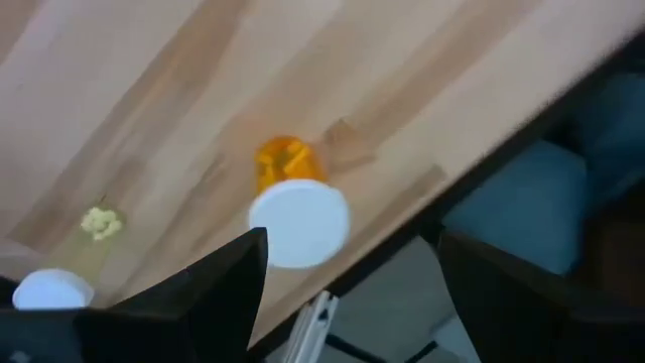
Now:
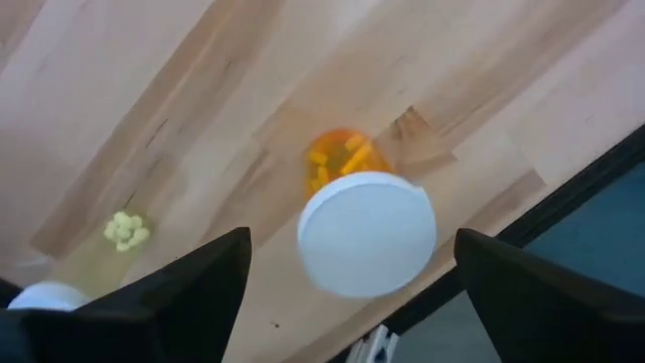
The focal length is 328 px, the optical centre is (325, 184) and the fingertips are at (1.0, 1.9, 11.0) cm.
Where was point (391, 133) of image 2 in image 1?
[325, 139]
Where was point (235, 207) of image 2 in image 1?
[197, 200]
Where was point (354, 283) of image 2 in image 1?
[291, 258]
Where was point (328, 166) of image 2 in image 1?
[273, 166]
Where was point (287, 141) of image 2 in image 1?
[240, 146]
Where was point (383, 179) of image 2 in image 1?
[309, 185]
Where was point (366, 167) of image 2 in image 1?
[303, 169]
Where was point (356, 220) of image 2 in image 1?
[290, 213]
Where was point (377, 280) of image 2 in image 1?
[308, 255]
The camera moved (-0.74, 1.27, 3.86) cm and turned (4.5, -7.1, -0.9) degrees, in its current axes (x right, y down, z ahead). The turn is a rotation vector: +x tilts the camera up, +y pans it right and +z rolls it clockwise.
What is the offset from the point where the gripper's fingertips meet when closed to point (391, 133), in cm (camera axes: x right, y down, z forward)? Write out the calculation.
In image 1: (325, 139)
Lens distortion: small
With the camera's turn undone = (325, 139) rotated by (-4.5, 7.1, 0.9) degrees = (366, 165)
Parallax in y = 165 - 133 = 32 px
Pixels from centre = 165 - 184 = -19 px
Depth = (focal length * move down - pixels from centre * move ahead) / parallax = (328 * 1.27 - (-19) * 3.86) / 32 = (416.56 - (-73.34)) / 32 = 489.9 / 32 = 15.3 cm
Right of the camera = (x - centre x) * depth / focal length = (391 - 325) * 15.3 / 328 = 3.1 cm
Down from the camera = (y - centre y) * depth / focal length = (133 - 184) * 15.3 / 328 = -2.4 cm
From the fingertips = (right, down, depth) - fingertips = (3.1, -2.4, 15.3) - (1.0, 1.9, 11.0) = (2.1, -4.3, 4.3) cm
Would the fingertips close on that exact spot? no
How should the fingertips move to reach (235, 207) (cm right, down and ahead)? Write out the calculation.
In image 1: (197, 200)
Lens distortion: small
With the camera's turn undone = (197, 200) rotated by (-4.5, 7.1, 0.9) degrees = (241, 223)
Parallax in y = 223 - 207 = 16 px
Pixels from centre = 223 - 184 = 39 px
Depth = (focal length * move down - pixels from centre * move ahead) / parallax = (328 * 1.27 - 39 * 3.86) / 16 = (416.56 - 150.54) / 16 = 266.02 / 16 = 16.6 cm
Right of the camera = (x - centre x) * depth / focal length = (235 - 325) * 16.6 / 328 = -4.6 cm
Down from the camera = (y - centre y) * depth / focal length = (207 - 184) * 16.6 / 328 = 1.2 cm
From the fingertips = (right, down, depth) - fingertips = (-4.6, 1.2, 16.6) - (1.0, 1.9, 11.0) = (-5.6, -0.7, 5.6) cm
Would the fingertips close on that exact spot? no
